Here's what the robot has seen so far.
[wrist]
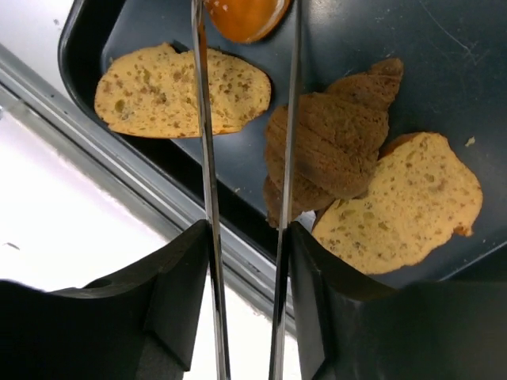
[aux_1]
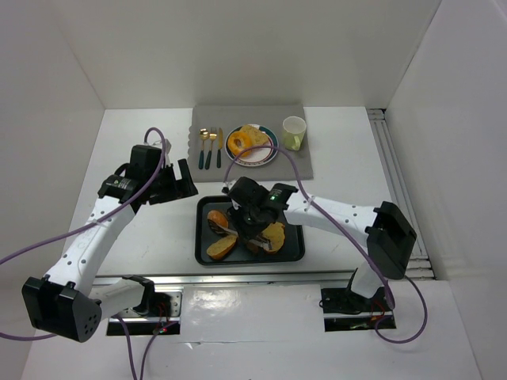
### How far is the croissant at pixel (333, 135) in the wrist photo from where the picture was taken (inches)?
about 6.5 inches

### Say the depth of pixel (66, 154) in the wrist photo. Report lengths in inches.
about 10.2 inches

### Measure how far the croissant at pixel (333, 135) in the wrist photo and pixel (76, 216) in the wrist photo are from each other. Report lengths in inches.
about 9.7 inches

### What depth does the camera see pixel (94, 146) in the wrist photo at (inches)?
about 10.3 inches

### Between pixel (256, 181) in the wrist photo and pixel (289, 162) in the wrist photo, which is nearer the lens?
pixel (289, 162) in the wrist photo

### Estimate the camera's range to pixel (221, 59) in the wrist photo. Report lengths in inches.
about 7.8 inches

